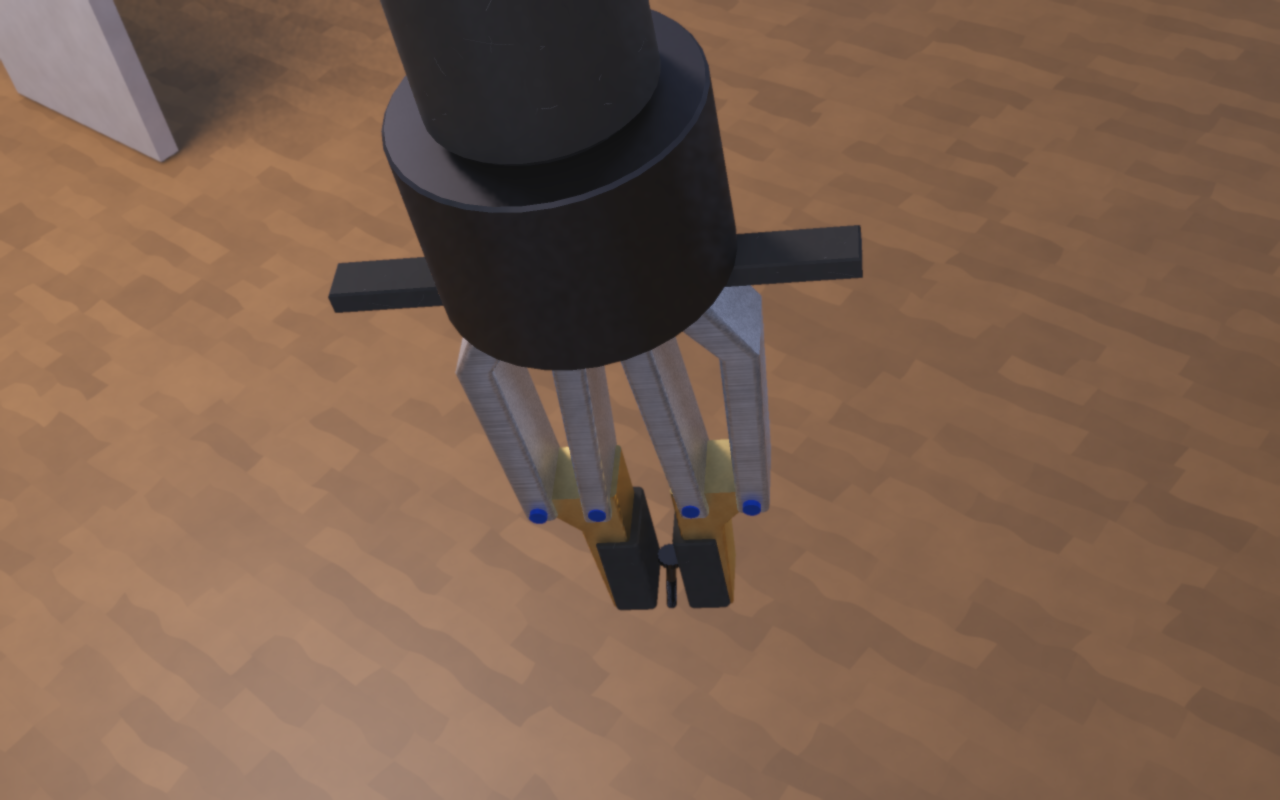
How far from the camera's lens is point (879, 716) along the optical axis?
1.281m

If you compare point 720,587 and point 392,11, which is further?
point 720,587

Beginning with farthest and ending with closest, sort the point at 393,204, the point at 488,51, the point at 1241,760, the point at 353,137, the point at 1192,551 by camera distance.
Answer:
the point at 353,137
the point at 393,204
the point at 1192,551
the point at 1241,760
the point at 488,51

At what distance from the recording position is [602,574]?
0.398 m

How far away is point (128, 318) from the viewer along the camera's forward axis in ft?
6.063

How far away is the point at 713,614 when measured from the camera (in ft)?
4.546

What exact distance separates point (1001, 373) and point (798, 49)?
69.3 centimetres

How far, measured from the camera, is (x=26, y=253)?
1984 mm

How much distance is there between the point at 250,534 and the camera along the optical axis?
1550 mm

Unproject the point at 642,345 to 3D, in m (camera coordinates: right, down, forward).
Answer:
(0.001, -0.011, 0.298)

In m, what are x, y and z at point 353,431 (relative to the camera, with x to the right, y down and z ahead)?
(-0.312, 0.034, 1.639)

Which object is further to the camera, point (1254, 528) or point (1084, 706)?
point (1254, 528)

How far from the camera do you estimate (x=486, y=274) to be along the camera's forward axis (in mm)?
284

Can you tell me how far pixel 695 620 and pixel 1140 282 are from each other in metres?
0.633

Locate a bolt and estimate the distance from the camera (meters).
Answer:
[671, 566], 0.401 meters

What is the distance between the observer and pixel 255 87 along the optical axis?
2205mm

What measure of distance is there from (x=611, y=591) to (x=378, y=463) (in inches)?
48.23

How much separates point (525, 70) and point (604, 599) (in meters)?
1.187
